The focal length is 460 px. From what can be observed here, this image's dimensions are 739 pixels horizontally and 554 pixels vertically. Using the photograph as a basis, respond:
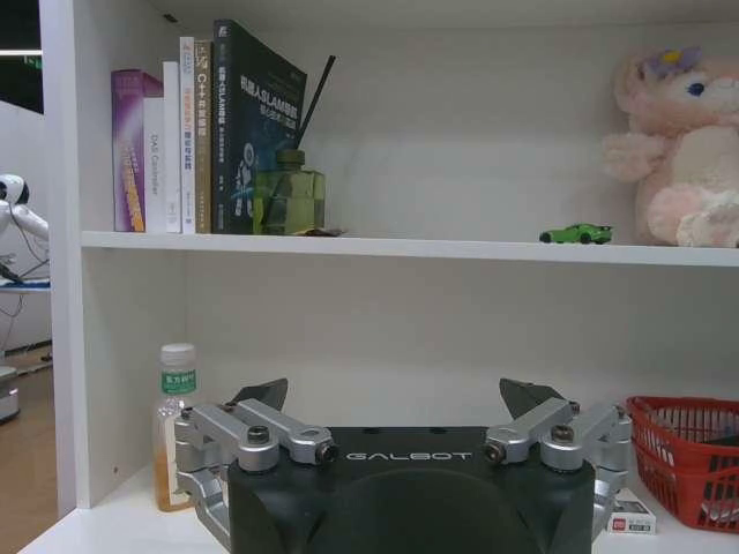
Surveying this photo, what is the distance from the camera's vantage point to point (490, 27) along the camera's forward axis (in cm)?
67.3

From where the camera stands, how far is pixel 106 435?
587 millimetres

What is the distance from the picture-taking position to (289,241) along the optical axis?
1.639 feet

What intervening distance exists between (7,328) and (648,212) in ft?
15.189

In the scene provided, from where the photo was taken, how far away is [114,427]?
0.602m

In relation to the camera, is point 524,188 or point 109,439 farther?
point 524,188

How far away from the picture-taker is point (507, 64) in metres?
0.681

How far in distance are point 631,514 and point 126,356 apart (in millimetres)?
680

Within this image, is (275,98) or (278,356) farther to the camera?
(278,356)

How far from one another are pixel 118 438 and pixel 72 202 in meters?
0.315

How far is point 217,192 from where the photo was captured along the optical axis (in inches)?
22.01

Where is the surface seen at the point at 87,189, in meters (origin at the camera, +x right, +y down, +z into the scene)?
(-0.338, -0.112, 0.537)

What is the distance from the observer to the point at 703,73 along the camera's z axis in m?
0.571

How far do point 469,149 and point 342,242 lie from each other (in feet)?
1.050

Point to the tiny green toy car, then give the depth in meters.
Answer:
(577, 233), 0.526 meters

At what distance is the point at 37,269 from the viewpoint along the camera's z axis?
3498 millimetres

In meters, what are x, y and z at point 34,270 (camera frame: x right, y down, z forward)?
(-2.593, -0.103, 3.468)
